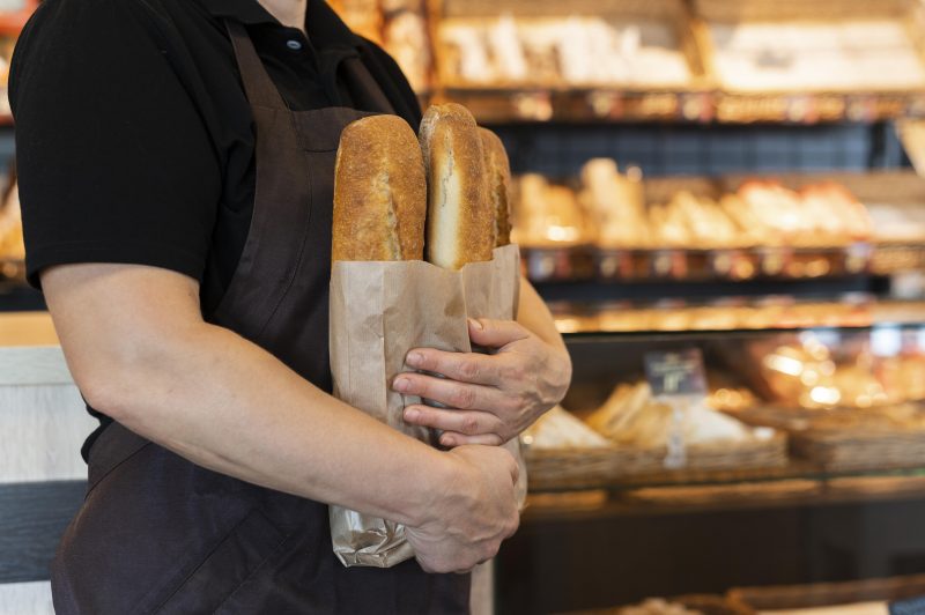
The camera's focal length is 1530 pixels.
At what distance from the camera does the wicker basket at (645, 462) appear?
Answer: approx. 7.5 ft
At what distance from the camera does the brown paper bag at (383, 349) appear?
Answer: approx. 4.7 ft
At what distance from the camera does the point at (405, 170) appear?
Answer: approx. 4.8 ft
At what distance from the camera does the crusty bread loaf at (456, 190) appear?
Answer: approx. 5.0 ft
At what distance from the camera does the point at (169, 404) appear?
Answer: approx. 4.4 ft
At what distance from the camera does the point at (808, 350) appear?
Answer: approx. 8.1 ft
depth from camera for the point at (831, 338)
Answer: approx. 8.0 ft
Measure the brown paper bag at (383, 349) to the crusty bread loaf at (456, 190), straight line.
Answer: approx. 0.6 ft
